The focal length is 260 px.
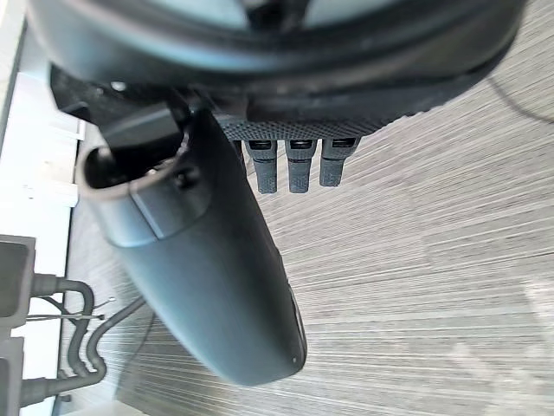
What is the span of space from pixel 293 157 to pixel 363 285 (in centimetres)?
58.6

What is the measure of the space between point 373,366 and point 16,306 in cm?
101.7

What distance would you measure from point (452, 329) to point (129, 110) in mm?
649

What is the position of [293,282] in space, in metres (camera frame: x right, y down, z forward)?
(0.036, 0.211, 0.806)

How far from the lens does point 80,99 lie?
1.95 inches

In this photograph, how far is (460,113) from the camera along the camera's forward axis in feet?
1.805

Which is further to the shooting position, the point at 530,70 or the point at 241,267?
the point at 530,70

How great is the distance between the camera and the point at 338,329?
0.688m

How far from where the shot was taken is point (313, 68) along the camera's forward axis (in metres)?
0.046

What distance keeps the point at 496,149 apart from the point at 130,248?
647mm

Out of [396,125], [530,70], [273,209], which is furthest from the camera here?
[273,209]

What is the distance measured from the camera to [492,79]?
0.515m

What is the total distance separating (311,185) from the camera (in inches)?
31.34

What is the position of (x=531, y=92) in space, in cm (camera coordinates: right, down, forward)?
(46.1, -22.6, 47.2)

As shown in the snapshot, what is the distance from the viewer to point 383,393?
59.7 cm

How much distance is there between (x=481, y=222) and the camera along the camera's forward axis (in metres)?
0.505

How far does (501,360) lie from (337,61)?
0.638m

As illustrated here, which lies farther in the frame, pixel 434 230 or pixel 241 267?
pixel 434 230

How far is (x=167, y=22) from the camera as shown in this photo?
0.126ft

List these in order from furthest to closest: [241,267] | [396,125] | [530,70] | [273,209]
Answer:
[273,209]
[396,125]
[530,70]
[241,267]

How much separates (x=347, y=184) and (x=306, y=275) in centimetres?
29.1

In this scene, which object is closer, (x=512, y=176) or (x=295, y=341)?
(x=295, y=341)

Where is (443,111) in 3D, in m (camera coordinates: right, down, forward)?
(0.355, -0.226, 0.572)
